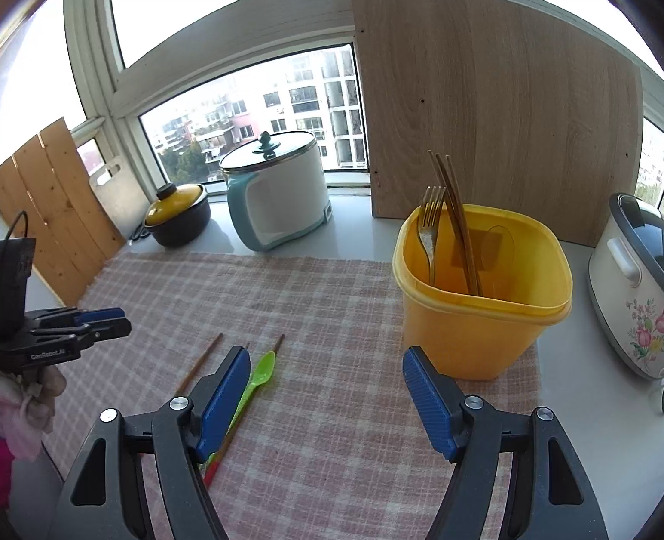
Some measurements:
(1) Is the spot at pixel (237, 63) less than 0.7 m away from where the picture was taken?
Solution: Yes
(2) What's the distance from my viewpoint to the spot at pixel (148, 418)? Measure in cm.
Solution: 6.1 cm
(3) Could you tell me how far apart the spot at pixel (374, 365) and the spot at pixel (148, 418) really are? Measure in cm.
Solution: 23.9 cm
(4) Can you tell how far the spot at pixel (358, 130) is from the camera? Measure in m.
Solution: 0.493 m
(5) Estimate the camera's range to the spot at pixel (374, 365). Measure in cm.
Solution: 26.8 cm
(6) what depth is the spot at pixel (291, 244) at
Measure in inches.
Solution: 17.4 in
